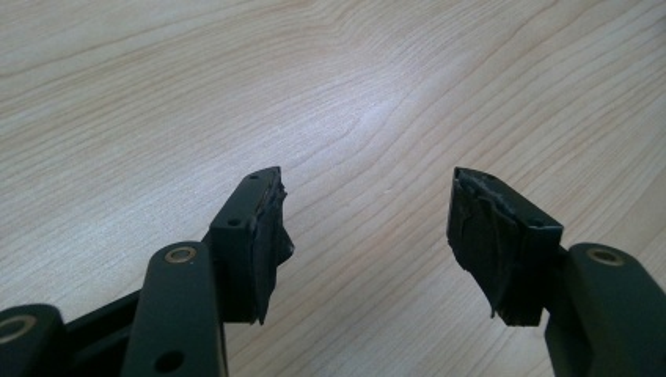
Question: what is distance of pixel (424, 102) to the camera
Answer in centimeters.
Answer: Approximately 16.8 cm

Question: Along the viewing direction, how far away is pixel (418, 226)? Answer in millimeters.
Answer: Approximately 154 mm

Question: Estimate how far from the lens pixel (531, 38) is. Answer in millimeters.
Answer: Approximately 193 mm

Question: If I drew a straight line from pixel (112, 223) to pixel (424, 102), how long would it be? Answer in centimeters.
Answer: Approximately 14.7 cm

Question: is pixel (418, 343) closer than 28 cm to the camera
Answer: Yes

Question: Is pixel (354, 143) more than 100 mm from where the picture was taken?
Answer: Yes

